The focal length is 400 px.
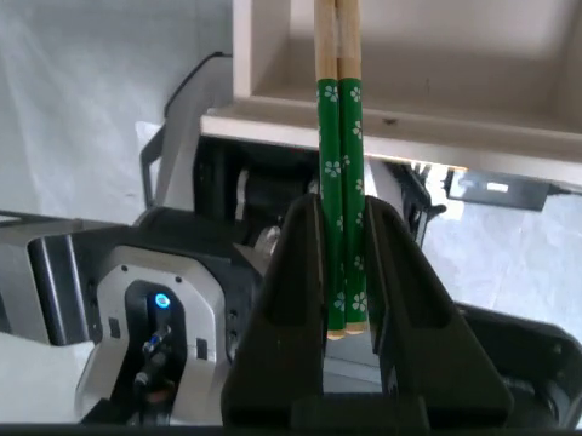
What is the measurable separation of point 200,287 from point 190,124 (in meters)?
0.428

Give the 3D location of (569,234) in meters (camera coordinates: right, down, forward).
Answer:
(0.597, 0.035, 0.807)

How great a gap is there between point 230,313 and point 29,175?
1.085 meters

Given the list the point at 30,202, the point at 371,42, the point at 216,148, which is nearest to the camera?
the point at 371,42

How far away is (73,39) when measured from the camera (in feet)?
3.109

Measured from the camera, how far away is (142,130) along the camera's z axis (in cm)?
101.1

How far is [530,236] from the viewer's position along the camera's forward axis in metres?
0.827

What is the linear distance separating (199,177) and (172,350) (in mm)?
435

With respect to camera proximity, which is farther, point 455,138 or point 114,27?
point 114,27

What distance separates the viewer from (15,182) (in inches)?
44.28

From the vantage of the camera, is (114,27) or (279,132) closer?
(279,132)

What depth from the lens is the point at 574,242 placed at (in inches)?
31.95

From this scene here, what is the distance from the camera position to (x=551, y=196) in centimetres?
78.5

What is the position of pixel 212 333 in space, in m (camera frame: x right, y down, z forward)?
(-0.066, 0.099, 0.342)

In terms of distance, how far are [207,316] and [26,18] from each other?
0.998 metres

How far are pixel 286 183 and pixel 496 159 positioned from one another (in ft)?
1.459

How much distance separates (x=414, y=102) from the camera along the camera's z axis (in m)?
0.475

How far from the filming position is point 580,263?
0.827 metres

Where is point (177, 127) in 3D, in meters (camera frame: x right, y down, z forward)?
(-0.199, -0.160, 0.708)

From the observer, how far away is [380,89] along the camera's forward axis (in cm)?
48.7

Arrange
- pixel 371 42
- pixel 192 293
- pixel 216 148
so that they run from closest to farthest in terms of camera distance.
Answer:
pixel 192 293
pixel 371 42
pixel 216 148

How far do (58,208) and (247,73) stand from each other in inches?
43.18

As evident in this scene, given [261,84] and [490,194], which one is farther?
[490,194]
